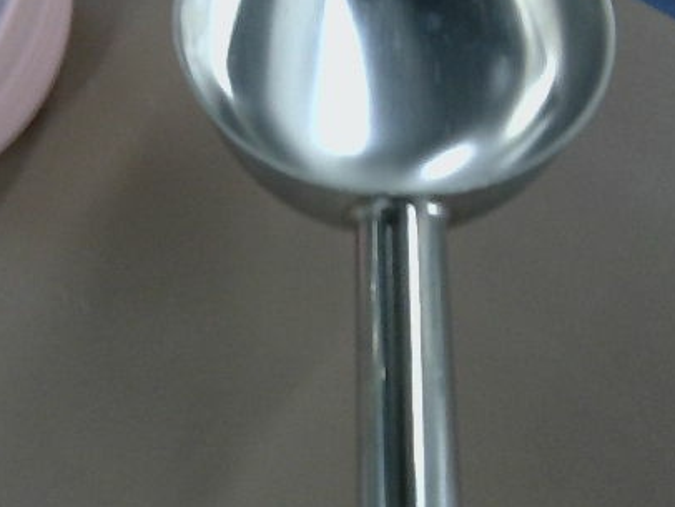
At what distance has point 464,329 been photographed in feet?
1.051

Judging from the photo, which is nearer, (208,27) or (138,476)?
(208,27)

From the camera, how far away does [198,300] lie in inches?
13.35

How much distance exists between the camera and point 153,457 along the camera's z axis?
1.086 ft

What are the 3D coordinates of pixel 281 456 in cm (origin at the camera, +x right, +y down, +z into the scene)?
(-2.3, 8.3, 32.3)

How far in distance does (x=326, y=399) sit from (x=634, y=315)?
0.426 feet

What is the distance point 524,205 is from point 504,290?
0.037 meters

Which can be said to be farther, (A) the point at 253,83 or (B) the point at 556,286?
(B) the point at 556,286

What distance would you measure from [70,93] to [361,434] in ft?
1.003

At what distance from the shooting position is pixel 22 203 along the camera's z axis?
359 millimetres

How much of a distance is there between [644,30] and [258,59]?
10.05 inches

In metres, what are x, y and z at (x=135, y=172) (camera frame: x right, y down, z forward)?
(-0.093, -0.038, 0.353)

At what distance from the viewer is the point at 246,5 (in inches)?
5.19

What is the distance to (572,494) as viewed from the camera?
0.304m

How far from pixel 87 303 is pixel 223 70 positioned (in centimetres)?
24.1

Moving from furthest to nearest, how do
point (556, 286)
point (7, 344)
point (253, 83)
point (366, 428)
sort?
point (7, 344)
point (556, 286)
point (253, 83)
point (366, 428)

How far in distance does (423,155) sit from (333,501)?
0.227m

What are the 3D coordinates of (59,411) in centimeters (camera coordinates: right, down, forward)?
(-12.1, 6.9, 34.0)

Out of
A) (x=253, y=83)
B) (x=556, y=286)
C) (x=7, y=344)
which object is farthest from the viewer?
(x=7, y=344)

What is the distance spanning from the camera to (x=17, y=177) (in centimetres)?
36.2

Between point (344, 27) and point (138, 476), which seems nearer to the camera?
point (344, 27)

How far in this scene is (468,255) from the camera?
32.5cm

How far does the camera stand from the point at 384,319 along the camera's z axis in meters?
0.110
